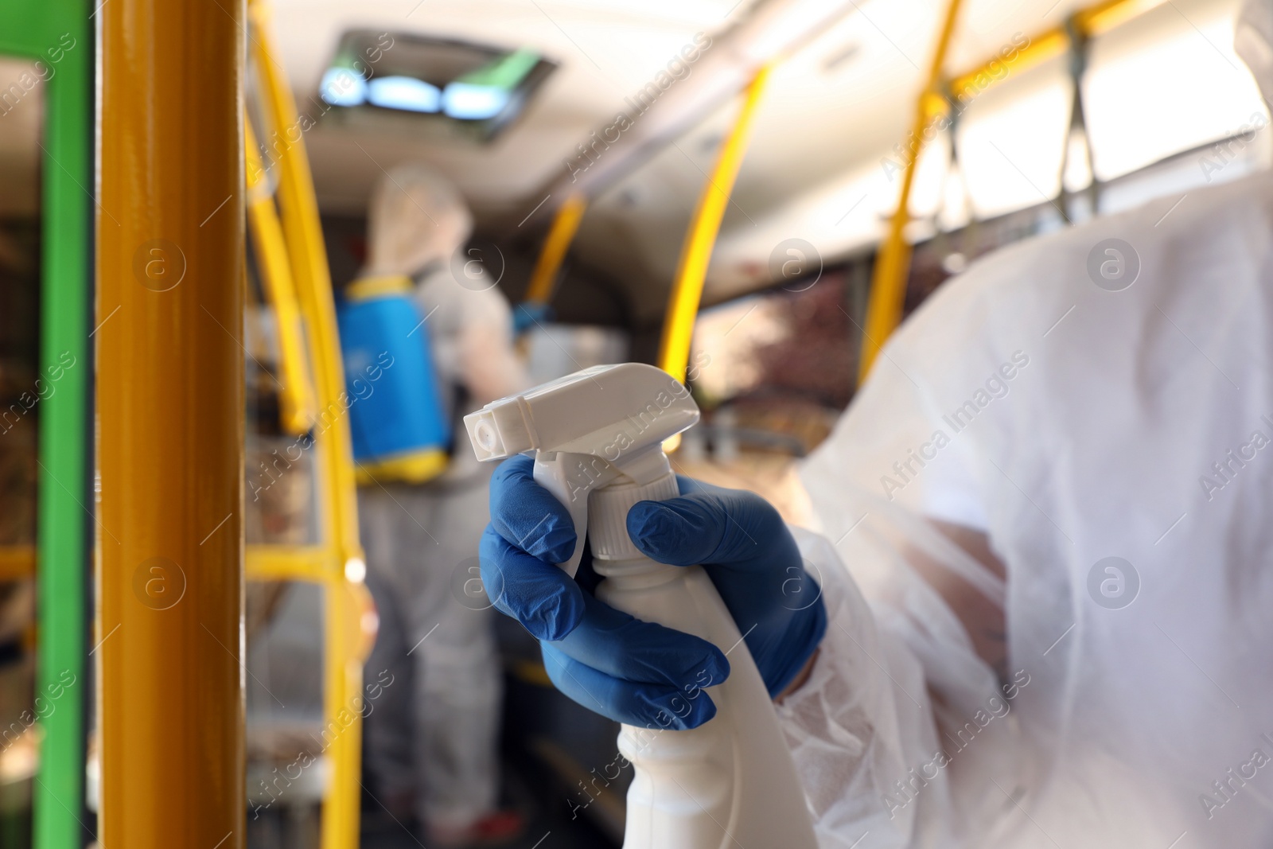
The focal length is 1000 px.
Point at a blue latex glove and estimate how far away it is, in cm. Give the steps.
Location: (628, 643)
Opposite edges: (483, 569), (824, 628)
Size in the image = sqrt((824 - 483)**2 + (628 - 569)**2) = 346 px
Physical size ~ 13.9 cm
Depth = focal length * physical size / size in the image = 1000 * 13.9 / 346 = 40.2 cm
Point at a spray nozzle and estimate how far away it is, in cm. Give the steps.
Location: (587, 432)
Opposite edges: (477, 454), (697, 409)
Size in the image = sqrt((697 - 477)**2 + (454 - 409)**2) = 225 px
Physical size ~ 8.7 cm
Depth = focal length * physical size / size in the image = 1000 * 8.7 / 225 = 38.7 cm
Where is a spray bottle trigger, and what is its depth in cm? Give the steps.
Location: (572, 490)
Opposite edges: (570, 453), (573, 577)
Size in the image = sqrt((573 - 570)**2 + (577 - 453)**2) = 124 px
Physical size ~ 4.8 cm
Depth = focal length * physical size / size in the image = 1000 * 4.8 / 124 = 38.7 cm
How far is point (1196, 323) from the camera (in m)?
0.512
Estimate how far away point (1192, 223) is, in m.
0.518
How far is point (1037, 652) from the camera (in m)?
0.536
